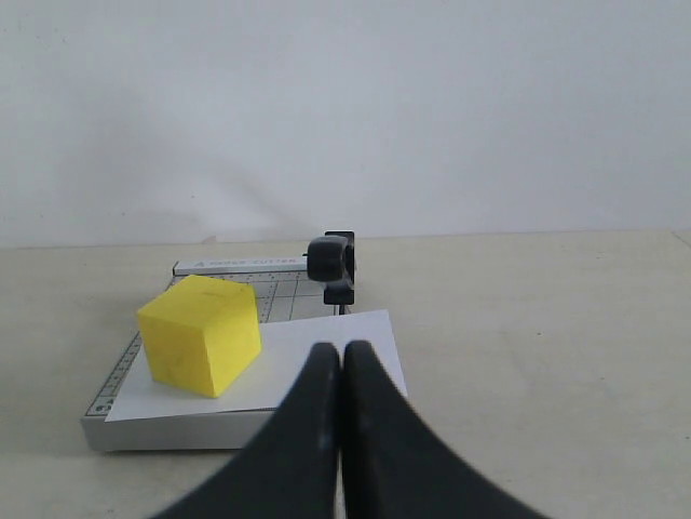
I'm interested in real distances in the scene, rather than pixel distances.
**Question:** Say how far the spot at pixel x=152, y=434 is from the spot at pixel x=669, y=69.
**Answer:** 62.3 cm.

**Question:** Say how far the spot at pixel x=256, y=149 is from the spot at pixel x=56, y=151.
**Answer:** 25.3 cm.

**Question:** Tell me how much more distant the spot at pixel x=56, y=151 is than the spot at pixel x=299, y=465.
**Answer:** 60.2 cm.

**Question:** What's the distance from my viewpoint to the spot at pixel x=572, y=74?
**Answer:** 59.4 cm.

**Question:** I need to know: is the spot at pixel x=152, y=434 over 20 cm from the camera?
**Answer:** Yep.

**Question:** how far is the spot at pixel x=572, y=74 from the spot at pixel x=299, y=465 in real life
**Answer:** 62.1 cm.

